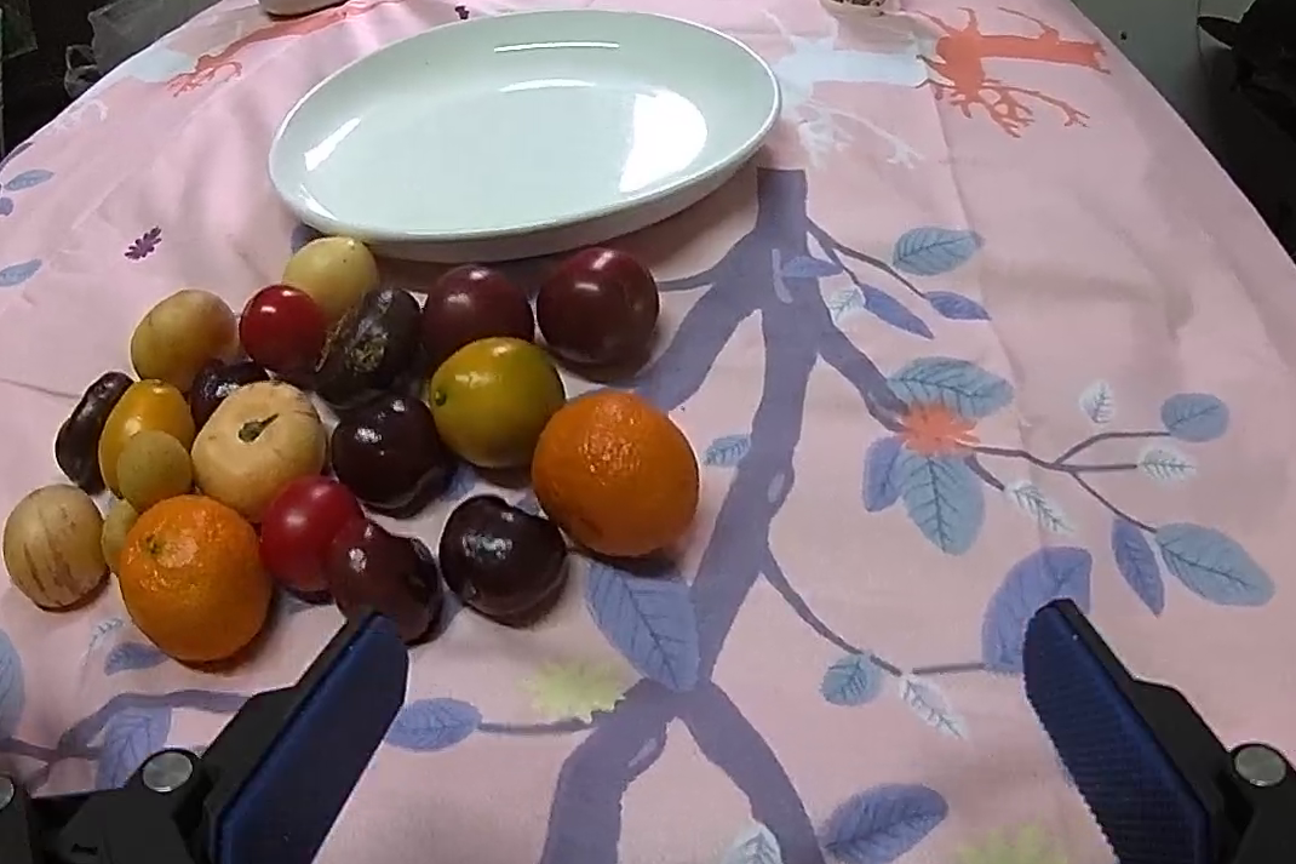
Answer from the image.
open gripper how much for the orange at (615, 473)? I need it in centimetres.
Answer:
approximately 4.5 centimetres
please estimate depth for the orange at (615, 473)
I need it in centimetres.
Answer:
approximately 18.4 centimetres
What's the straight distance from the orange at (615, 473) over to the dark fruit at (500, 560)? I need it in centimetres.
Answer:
approximately 3.7 centimetres
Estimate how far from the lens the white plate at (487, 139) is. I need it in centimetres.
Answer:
approximately 36.0 centimetres
